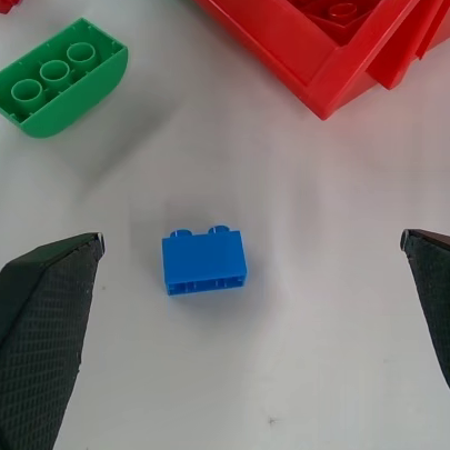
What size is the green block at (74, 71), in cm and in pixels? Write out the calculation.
Physical span ≈ 6.0 cm
Opposite edges: (7, 116), (119, 42)
Apparent span = √((119 − 7)² + (116 − 42)²) = 134 px
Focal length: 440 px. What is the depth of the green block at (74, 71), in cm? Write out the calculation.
Depth = focal length × physical span ÷ apparent span = 440 × 6.0 ÷ 134 = 19.7 cm
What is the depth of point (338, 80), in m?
0.186
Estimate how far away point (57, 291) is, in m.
0.077
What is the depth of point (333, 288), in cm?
18.6
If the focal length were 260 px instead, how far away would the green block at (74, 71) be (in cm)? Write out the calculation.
Depth = focal length × physical span ÷ apparent span = 260 × 6.0 ÷ 134 = 11.6 cm
